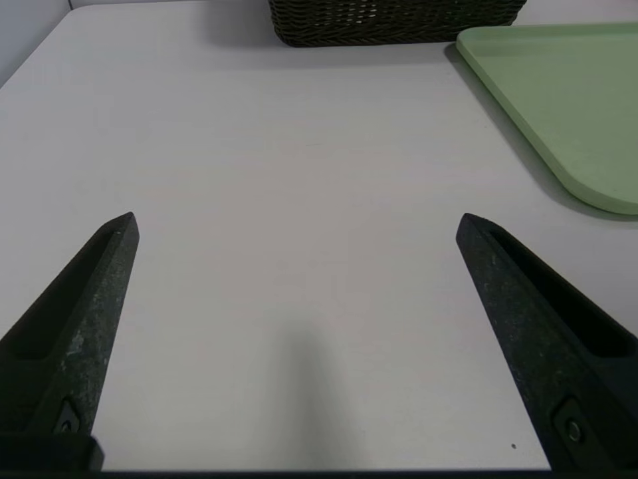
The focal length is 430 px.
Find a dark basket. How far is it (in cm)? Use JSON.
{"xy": [314, 22], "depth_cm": 40.8}
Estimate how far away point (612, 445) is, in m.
0.07
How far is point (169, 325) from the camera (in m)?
0.21
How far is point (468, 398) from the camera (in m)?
0.18
